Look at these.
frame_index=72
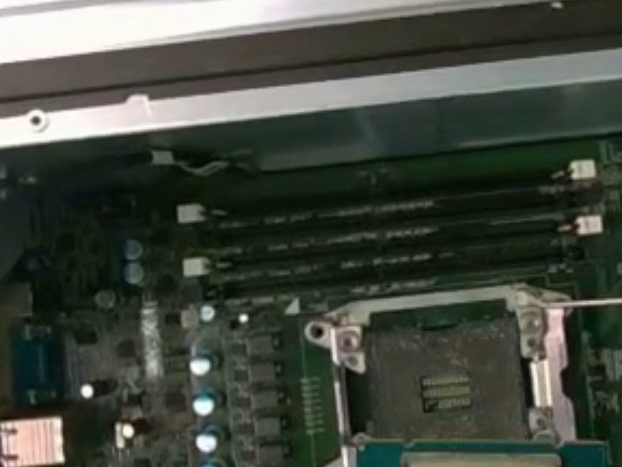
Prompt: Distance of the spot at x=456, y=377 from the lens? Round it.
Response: About 0.32 m.

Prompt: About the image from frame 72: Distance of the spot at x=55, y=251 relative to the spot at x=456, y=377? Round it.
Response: I get 0.16 m.

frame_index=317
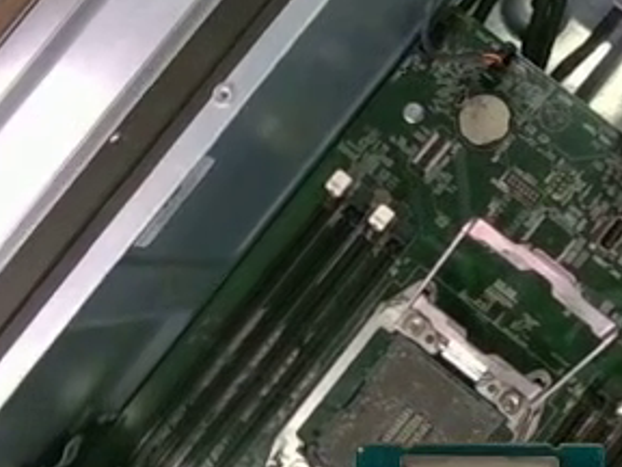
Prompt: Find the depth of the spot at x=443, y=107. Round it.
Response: Depth: 0.33 m.

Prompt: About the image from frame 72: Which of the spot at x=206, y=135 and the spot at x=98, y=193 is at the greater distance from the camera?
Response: The spot at x=98, y=193, by depth.

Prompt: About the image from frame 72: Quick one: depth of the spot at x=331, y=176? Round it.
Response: 0.34 m or so.

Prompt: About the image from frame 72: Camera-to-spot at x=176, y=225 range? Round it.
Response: Its depth is about 0.34 m.

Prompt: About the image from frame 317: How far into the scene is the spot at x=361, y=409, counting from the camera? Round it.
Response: 0.33 m from the camera.

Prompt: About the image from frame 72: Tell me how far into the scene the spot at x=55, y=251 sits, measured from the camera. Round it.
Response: About 0.35 m from the camera.

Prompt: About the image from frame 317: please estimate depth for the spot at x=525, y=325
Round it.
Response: Its depth is about 0.32 m.

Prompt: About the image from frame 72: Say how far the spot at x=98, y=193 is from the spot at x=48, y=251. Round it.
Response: It's about 0.03 m.

